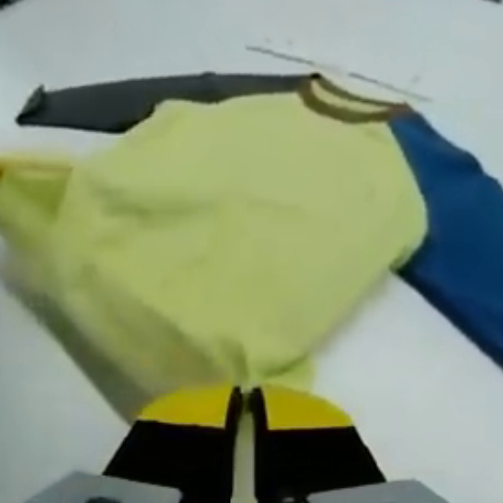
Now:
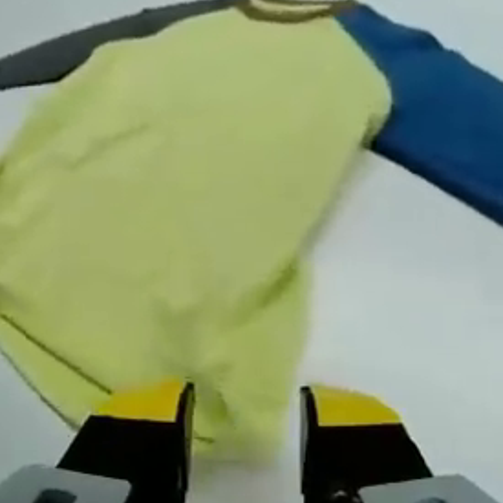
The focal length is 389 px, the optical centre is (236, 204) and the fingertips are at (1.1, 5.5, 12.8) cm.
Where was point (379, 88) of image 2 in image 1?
[418, 212]
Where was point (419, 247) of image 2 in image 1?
[422, 374]
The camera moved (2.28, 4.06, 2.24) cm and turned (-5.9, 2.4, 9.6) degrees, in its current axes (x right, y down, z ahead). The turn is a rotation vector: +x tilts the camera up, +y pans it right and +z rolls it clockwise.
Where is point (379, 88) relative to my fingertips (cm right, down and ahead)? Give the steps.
Match in image 1: (418, 212)
Lens distortion: too large to triangulate
Estimated depth ~ 26.3 cm
Right of the camera ~ 10.5 cm
Down from the camera ~ -8.5 cm
From the fingertips = (right, down, depth) - fingertips = (10.5, -8.5, 26.3) - (1.1, 5.5, 12.8) = (9.4, -14.0, 13.5) cm
Would closing now pinch that exact spot? no
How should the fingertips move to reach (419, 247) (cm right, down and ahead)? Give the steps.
Match in image 1: (422, 374)
Lens distortion: too large to triangulate
Estimated depth ~ 19.8 cm
Right of the camera ~ 10.2 cm
Down from the camera ~ 2.4 cm
From the fingertips = (right, down, depth) - fingertips = (10.2, 2.4, 19.8) - (1.1, 5.5, 12.8) = (9.1, -3.1, 7.0) cm
Would closing now pinch that exact spot? no
